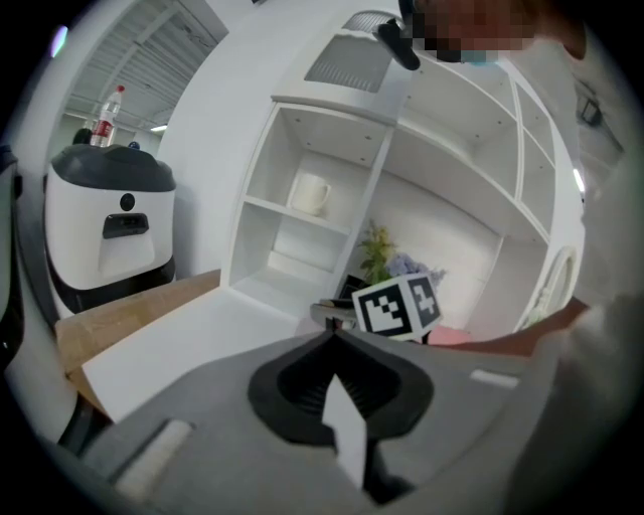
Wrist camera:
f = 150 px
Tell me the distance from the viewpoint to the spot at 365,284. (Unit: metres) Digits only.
0.456
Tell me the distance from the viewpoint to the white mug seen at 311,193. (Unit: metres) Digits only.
0.346
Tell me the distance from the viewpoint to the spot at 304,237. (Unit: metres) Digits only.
0.567
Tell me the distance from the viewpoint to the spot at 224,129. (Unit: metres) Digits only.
0.505
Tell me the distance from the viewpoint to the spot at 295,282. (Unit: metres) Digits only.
0.535
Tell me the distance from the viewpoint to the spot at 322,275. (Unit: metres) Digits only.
0.565
